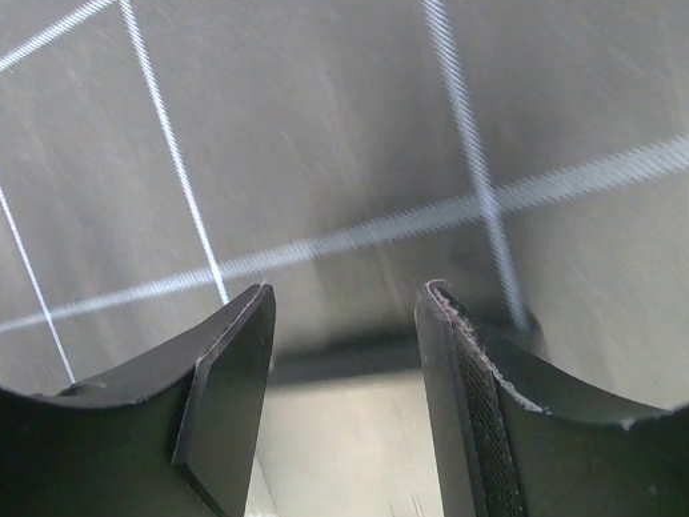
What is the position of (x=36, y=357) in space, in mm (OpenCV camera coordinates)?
(-150, 48, 257)

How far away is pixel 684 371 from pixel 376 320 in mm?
90

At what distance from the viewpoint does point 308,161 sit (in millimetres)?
170

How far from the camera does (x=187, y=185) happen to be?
7.57 inches

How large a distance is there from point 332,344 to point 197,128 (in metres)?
0.090

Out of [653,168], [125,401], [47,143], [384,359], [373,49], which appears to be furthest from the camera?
[47,143]

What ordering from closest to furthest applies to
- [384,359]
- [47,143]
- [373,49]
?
1. [373,49]
2. [384,359]
3. [47,143]

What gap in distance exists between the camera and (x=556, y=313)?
5.94 inches

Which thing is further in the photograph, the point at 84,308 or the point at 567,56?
the point at 84,308

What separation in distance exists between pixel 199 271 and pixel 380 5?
115 millimetres

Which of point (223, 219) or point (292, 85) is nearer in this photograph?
point (292, 85)

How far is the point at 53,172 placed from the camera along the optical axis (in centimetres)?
21.9

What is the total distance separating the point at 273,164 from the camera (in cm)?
17.5

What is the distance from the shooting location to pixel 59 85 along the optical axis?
0.672ft

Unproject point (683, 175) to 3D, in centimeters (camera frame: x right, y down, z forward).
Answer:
(8.6, -2.1, 12.9)

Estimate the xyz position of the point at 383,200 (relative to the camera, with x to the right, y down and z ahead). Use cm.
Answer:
(1.2, -1.8, 16.3)

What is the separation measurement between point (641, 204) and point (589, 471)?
0.105 m

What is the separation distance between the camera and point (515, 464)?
6.7cm

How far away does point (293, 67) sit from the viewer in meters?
0.163

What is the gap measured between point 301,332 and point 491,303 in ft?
0.225

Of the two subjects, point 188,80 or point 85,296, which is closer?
point 188,80

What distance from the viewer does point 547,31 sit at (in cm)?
13.2

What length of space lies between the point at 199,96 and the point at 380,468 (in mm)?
147
